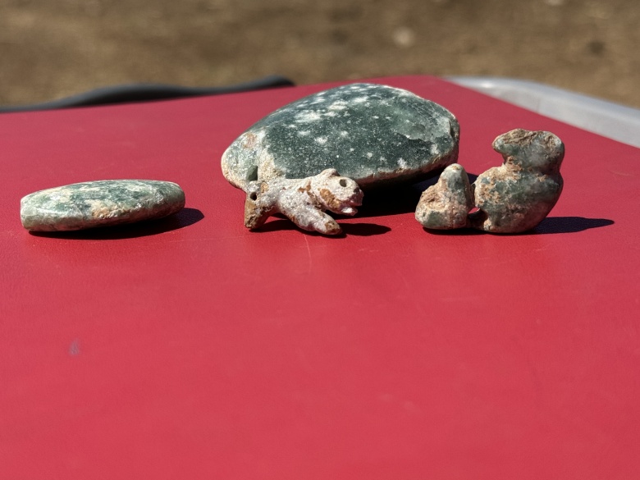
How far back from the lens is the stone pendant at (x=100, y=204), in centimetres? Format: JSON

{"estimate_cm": 29.4}

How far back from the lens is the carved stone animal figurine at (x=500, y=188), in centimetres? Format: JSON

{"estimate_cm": 29.0}

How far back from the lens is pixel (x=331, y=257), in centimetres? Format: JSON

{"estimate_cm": 28.8}

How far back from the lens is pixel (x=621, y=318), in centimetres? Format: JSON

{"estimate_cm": 26.0}

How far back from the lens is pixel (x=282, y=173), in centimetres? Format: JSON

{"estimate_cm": 30.6}

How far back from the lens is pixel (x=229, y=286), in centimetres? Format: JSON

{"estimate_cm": 27.4}

